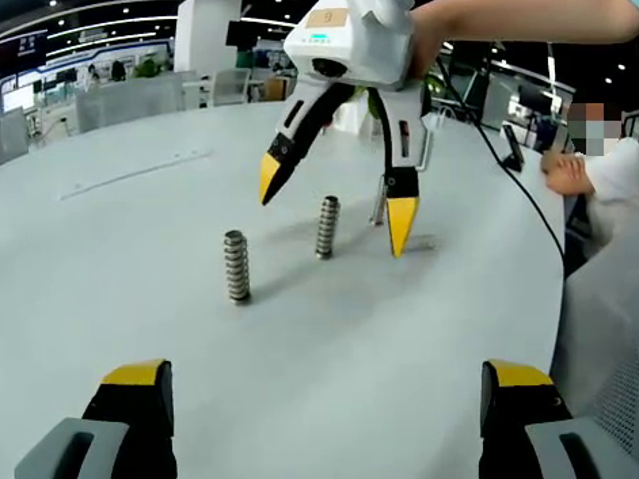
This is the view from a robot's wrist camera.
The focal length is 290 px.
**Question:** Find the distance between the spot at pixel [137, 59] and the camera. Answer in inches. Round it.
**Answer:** 169

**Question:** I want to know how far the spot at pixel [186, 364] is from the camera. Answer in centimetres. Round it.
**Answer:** 16

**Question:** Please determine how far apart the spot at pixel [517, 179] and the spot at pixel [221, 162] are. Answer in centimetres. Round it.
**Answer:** 71

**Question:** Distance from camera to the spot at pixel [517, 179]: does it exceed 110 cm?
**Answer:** No.

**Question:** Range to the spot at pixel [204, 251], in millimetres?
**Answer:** 258

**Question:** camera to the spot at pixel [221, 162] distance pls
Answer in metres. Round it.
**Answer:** 0.47

